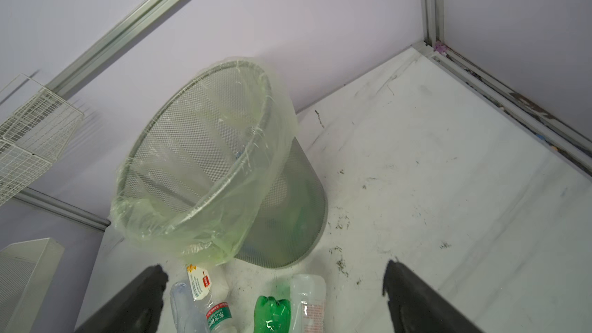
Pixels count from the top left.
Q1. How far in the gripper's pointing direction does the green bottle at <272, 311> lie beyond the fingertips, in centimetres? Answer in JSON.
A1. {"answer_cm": 15.7}

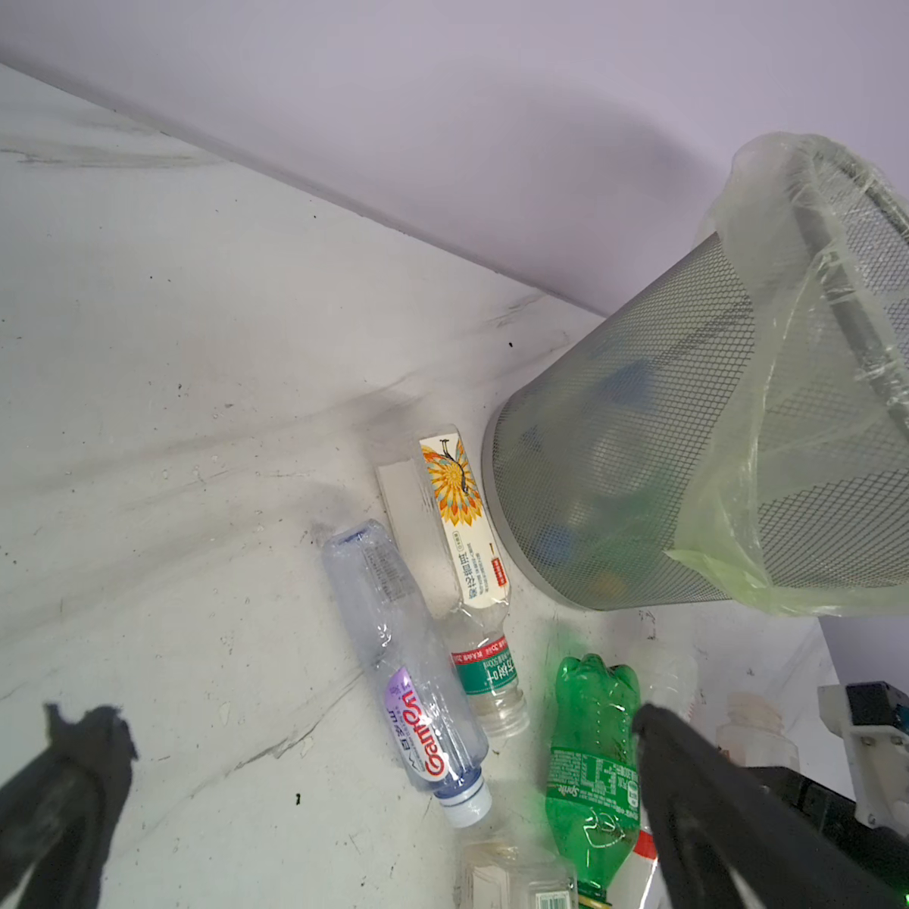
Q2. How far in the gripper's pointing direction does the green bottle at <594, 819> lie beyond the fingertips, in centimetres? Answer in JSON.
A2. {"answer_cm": 13.7}

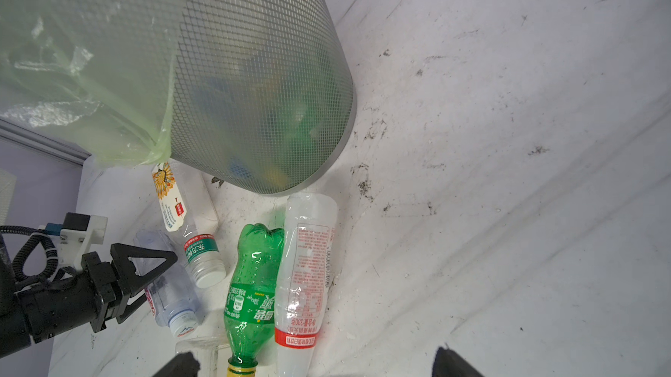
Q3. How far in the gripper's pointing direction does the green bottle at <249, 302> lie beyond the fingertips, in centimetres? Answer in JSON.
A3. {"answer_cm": 14.1}

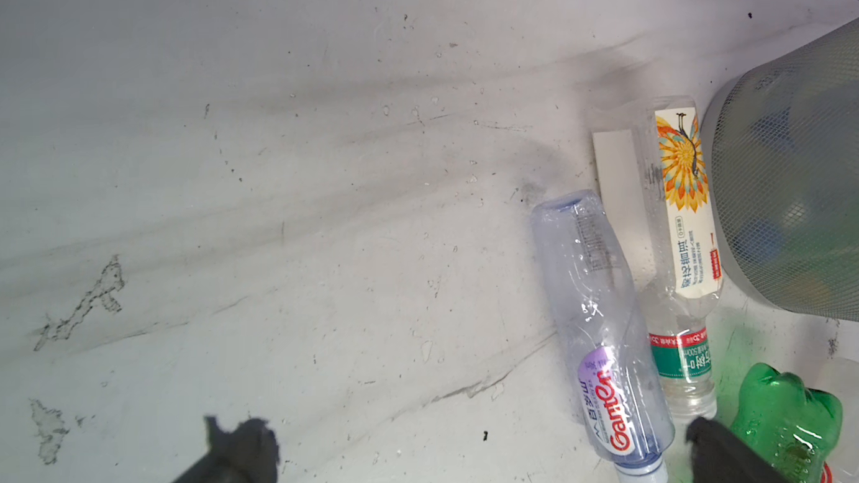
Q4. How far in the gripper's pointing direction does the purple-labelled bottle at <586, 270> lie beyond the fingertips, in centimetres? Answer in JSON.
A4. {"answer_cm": 15.0}

